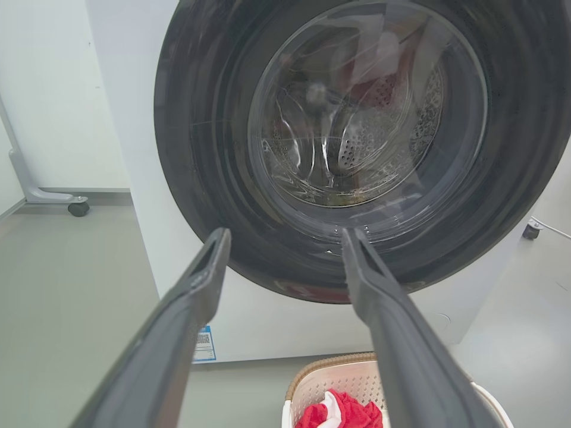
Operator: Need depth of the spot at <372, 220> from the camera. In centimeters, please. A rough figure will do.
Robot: around 44 centimeters
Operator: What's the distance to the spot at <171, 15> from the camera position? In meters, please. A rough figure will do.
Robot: around 0.29 meters
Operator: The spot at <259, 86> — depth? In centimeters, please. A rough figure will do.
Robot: around 32 centimeters
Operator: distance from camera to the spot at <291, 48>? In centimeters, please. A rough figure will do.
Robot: around 31 centimeters
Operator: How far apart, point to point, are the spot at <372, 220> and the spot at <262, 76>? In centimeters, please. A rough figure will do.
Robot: around 26 centimeters
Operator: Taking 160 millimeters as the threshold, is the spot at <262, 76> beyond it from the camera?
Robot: yes
